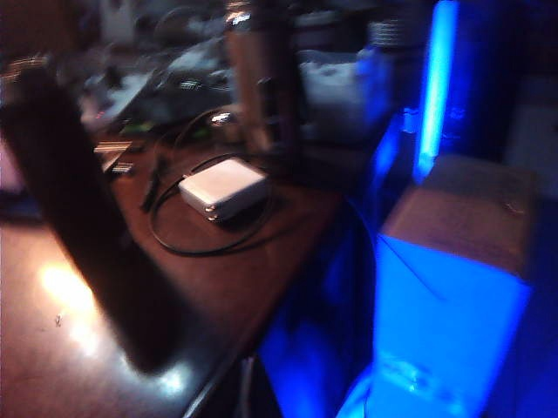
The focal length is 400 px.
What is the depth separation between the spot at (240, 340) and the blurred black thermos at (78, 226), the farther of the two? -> 5.0 centimetres.
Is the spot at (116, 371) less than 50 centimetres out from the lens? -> Yes.
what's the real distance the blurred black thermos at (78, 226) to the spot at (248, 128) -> 23.2 centimetres.
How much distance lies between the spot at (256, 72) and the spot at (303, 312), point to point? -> 26.9 centimetres.
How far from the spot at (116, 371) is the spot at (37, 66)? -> 24.9 centimetres.
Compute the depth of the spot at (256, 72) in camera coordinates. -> 45.2 centimetres.
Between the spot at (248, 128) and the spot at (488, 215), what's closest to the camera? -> The spot at (488, 215).
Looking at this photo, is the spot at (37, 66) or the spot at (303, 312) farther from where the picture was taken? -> The spot at (303, 312).
